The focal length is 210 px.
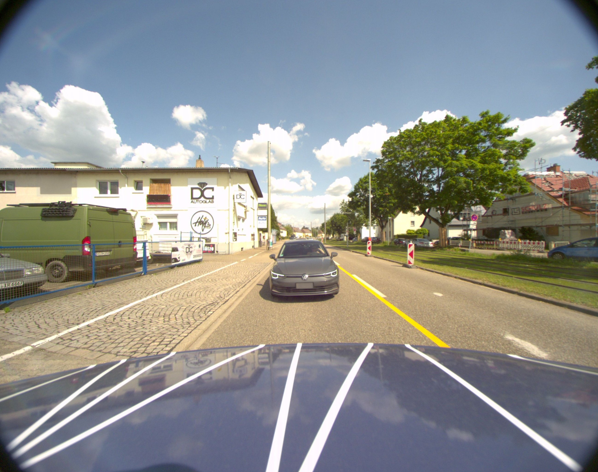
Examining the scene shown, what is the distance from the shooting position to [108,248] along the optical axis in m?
7.43

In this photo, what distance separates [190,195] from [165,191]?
6.72ft

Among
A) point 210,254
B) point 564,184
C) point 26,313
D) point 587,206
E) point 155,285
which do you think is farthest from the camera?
point 564,184

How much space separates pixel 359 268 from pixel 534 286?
19.5ft

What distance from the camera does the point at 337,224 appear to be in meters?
79.1

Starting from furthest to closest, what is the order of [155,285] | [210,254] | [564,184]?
[564,184], [210,254], [155,285]

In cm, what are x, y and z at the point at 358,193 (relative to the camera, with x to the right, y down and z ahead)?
(1206, -856, 4258)

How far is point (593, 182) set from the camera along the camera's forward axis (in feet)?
76.7

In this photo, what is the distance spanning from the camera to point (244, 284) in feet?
24.3

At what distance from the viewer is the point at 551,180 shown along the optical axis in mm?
26676

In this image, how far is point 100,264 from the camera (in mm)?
7196

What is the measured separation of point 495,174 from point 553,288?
1699 cm

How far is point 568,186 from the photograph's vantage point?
81.8 ft

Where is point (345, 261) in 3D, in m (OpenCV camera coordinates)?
(3.05, 1.65, 13.81)

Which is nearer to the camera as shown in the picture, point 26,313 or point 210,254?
point 26,313

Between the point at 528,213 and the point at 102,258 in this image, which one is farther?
the point at 528,213

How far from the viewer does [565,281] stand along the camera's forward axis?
7.64m

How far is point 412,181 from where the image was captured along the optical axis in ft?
74.9

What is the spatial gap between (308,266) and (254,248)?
2157cm

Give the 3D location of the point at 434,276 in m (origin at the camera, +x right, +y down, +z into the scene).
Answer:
(5.65, 1.68, 8.72)

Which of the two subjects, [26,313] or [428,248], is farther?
[428,248]

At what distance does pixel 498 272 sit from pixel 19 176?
1367 inches

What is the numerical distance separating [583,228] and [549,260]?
19101 mm
